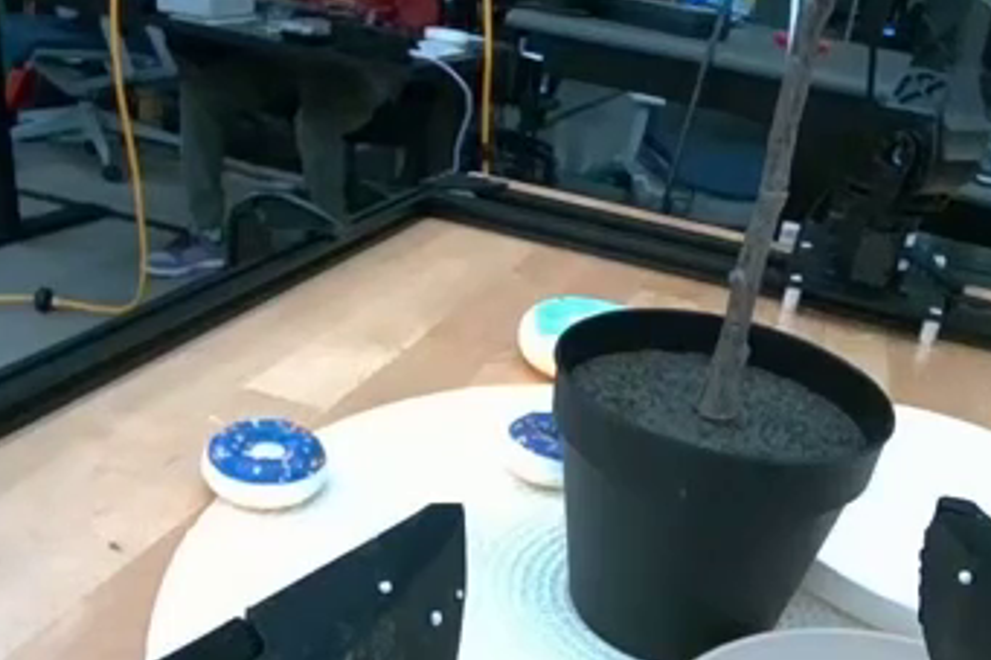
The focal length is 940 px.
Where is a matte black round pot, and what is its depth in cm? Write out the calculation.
Position in the image: (698, 521)
Edge pixels: (565, 487), (864, 487)
Apparent size = 864 - 565 = 299 px
True size ≈ 10.2 cm
Distance = focal length · true size / apparent size = 940 · 10.2 / 299 = 32.1 cm
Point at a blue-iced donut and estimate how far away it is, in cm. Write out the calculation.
Position in the image: (265, 457)
Edge pixels: (201, 463), (324, 463)
Apparent size = 324 - 201 = 123 px
True size ≈ 4.7 cm
Distance = focal length · true size / apparent size = 940 · 4.7 / 123 = 35.9 cm
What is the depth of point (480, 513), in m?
0.408
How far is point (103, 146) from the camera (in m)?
3.198
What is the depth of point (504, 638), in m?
0.339
